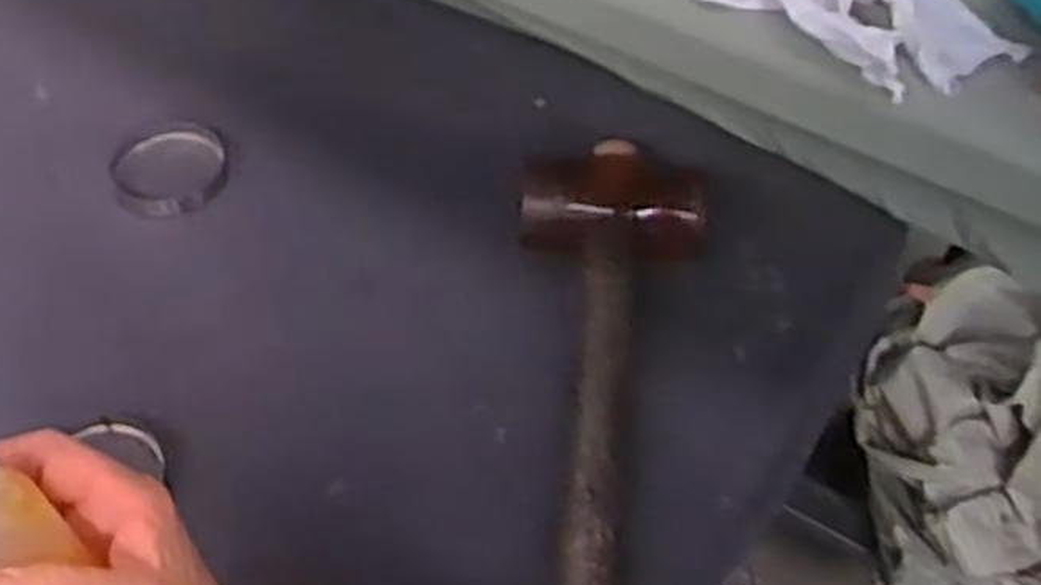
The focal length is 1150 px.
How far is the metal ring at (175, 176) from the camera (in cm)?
72.9
